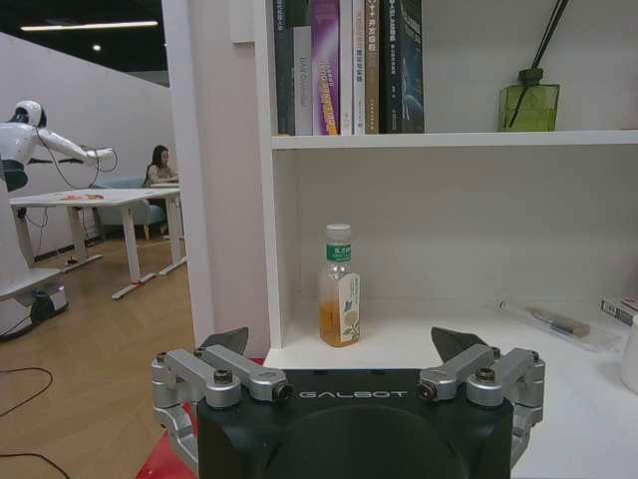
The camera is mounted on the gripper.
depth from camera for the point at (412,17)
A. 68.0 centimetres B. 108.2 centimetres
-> A. 68.0 centimetres
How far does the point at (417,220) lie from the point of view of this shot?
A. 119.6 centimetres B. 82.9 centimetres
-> B. 82.9 centimetres
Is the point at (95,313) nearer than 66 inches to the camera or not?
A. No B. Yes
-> A. No
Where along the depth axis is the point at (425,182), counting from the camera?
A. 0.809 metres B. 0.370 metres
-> A. 0.809 metres
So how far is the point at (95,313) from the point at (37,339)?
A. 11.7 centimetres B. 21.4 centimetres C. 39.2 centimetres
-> C. 39.2 centimetres
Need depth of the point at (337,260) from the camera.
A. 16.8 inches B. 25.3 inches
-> B. 25.3 inches
